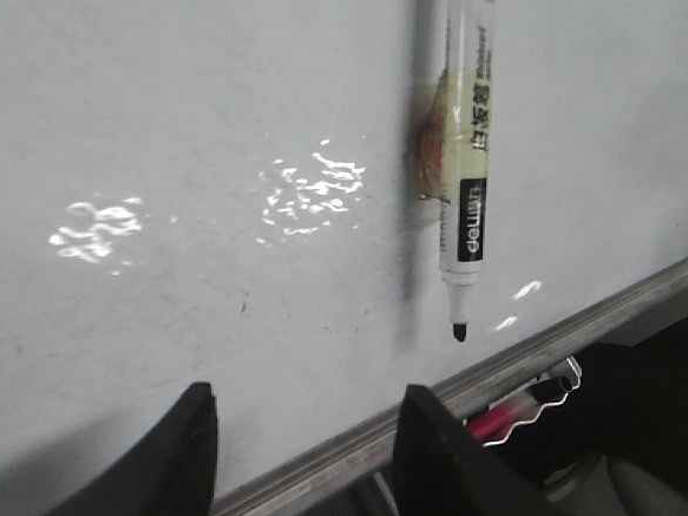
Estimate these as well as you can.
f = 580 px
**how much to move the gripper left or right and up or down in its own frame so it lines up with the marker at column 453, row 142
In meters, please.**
right by 0.051 meters; up by 0.039 meters

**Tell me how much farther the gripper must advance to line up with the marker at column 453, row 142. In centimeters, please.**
approximately 10.5 centimeters

